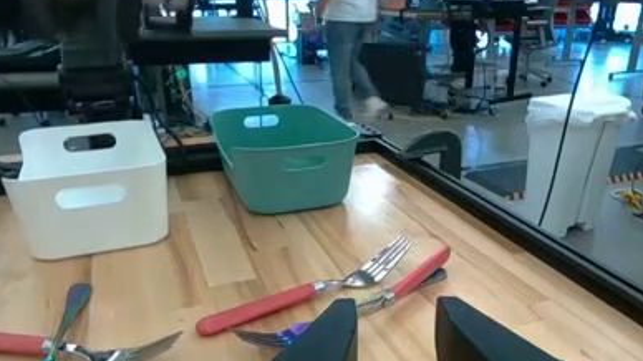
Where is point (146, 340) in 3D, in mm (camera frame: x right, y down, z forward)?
(-125, 115, 384)

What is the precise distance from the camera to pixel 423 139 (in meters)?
0.727

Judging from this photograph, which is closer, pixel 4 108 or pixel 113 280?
pixel 113 280

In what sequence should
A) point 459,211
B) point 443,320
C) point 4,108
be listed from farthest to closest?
point 4,108, point 459,211, point 443,320

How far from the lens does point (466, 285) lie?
1.465 ft

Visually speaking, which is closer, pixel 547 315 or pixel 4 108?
pixel 547 315

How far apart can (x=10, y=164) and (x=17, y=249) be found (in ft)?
0.642

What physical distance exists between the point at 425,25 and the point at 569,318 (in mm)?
4656

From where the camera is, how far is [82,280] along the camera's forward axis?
1.526ft

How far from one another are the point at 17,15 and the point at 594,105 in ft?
7.634

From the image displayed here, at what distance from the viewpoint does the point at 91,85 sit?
66.1 cm

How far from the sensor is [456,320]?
8.9 cm

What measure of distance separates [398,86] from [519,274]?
4507 millimetres

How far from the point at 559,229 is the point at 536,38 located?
328.3 cm

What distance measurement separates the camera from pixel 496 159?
350.8 centimetres

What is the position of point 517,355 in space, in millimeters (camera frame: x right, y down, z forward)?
(28, 25, 73)

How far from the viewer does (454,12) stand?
4.466 metres

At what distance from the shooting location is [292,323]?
1.312ft

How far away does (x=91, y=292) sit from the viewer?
17.57 inches

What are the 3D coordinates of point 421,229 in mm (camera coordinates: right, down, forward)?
(105, 51, 554)

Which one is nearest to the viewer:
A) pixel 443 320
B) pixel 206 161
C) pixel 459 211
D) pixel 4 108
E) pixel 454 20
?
pixel 443 320

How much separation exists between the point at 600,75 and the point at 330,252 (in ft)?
17.387
